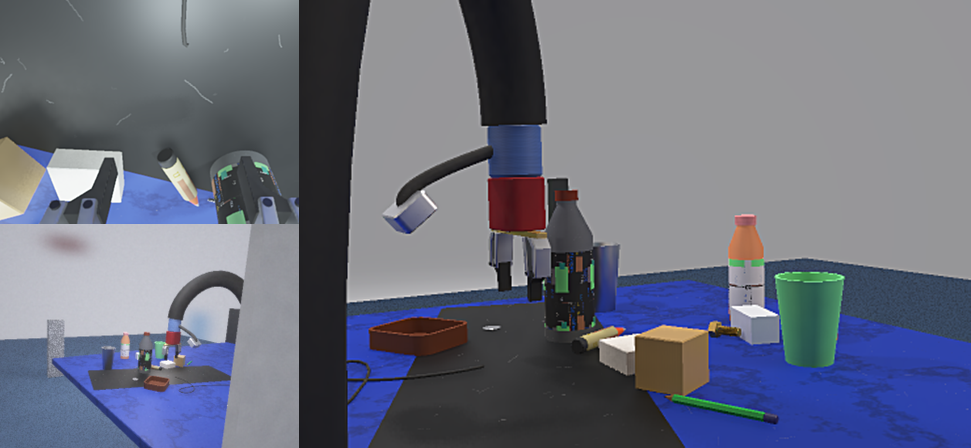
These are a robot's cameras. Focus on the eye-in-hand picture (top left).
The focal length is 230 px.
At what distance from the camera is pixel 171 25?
161 mm

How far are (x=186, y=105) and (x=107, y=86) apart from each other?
0.220 ft

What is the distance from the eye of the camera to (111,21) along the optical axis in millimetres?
163

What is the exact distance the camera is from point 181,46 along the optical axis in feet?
0.554

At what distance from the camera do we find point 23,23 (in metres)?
0.170

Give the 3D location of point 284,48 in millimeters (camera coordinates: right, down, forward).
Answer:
(99, -47, 162)

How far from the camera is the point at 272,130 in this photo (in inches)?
8.24

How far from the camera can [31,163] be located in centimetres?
25.1

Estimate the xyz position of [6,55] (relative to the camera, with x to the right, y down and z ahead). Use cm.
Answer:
(-10.2, -4.1, 18.6)

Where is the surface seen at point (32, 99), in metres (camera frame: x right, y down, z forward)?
(-0.096, -0.010, 0.209)

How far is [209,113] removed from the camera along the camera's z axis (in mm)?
203

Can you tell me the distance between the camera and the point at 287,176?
250mm

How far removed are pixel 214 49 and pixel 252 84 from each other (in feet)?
0.146

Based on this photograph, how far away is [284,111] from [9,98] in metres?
0.235

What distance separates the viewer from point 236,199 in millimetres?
192

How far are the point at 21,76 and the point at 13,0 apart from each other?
56 mm
